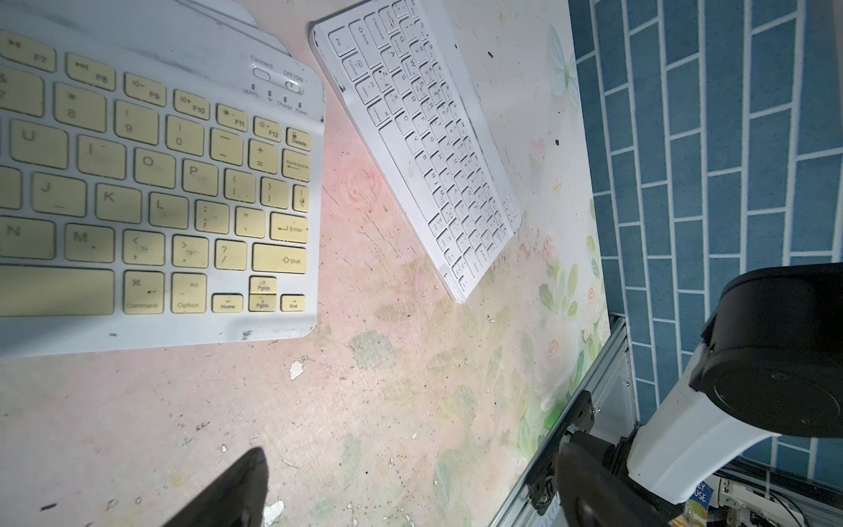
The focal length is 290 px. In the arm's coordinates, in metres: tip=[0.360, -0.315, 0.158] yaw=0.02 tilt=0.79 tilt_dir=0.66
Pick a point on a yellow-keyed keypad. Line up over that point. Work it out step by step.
Yellow-keyed keypad: pixel (150, 191)
Where the gripper would land: (285, 352)
Error right in the picture ≈ -0.066 m
Error up in the picture ≈ 0.088 m
Picture right, in the arm's axes = (cos(yaw), sin(yaw)) = (cos(0.02), sin(0.02)) = (1.000, 0.020)
Picture up, in the arm's axes = (-sin(yaw), cos(yaw)) = (-0.020, 1.000)
Move = error right * picture right + error up * picture up = -0.066 * (1.000, 0.020) + 0.088 * (-0.020, 1.000) = (-0.068, 0.087) m
New position = tip + move = (0.360, -0.315) + (-0.068, 0.087) = (0.292, -0.228) m
Length of the move = sqrt((-0.068)^2 + 0.087^2) = 0.110 m
Lined up before moving (within 0.02 m)? 0.110 >= 0.02, so no
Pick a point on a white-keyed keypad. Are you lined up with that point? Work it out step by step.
White-keyed keypad: pixel (419, 137)
Where the gripper would land: (285, 352)
Error right in the picture ≈ 0.114 m
Error up in the picture ≈ 0.165 m
Picture right, in the arm's axes = (cos(yaw), sin(yaw)) = (cos(0.02), sin(0.02)) = (1.000, 0.020)
Picture up, in the arm's axes = (-sin(yaw), cos(yaw)) = (-0.020, 1.000)
Move = error right * picture right + error up * picture up = 0.114 * (1.000, 0.020) + 0.165 * (-0.020, 1.000) = (0.111, 0.167) m
New position = tip + move = (0.360, -0.315) + (0.111, 0.167) = (0.471, -0.148) m
Length of the move = sqrt(0.111^2 + 0.167^2) = 0.201 m
Lined up (within 0.02 m)? 0.201 >= 0.02, so no
